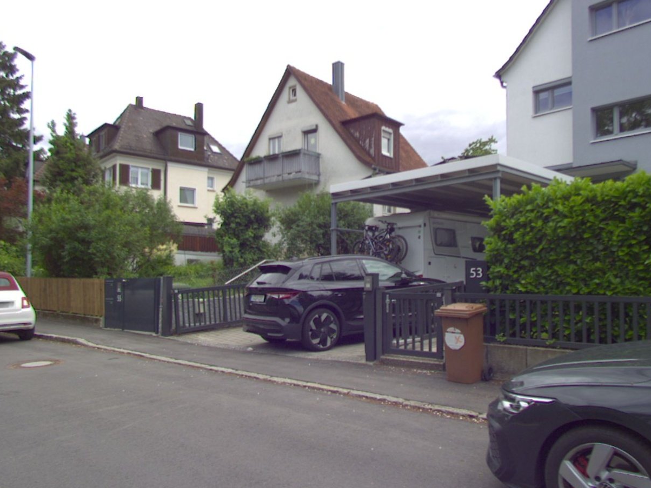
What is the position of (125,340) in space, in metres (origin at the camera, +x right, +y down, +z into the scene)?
(-4.15, 1.94, 11.11)

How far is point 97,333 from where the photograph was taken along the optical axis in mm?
12217

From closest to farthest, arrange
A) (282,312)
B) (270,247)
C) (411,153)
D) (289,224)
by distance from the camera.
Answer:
1. (282,312)
2. (270,247)
3. (289,224)
4. (411,153)

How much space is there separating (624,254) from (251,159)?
21.9 meters

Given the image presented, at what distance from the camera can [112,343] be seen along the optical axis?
1052cm

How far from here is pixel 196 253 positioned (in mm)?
27016

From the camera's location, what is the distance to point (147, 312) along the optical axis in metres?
11.7

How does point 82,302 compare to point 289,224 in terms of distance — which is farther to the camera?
point 289,224

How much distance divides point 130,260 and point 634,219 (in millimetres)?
13829

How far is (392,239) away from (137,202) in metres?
10.6

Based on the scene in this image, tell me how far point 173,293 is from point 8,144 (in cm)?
4720

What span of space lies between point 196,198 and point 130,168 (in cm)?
460

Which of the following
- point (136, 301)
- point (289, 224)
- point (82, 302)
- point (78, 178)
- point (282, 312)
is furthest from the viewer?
point (78, 178)

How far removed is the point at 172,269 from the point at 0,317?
40.4ft

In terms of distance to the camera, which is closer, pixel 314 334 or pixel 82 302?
pixel 314 334

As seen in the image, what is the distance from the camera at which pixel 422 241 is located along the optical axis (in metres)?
13.6

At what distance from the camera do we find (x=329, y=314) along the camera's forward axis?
920 centimetres

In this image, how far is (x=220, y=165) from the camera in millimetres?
38054

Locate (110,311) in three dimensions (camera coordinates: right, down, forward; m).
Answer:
(-5.15, 1.57, 12.83)

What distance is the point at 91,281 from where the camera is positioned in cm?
1528

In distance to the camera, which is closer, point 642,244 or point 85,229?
point 642,244

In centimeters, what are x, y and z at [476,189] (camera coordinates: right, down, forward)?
(386, -135, 1391)

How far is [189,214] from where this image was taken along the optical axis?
35.6 metres
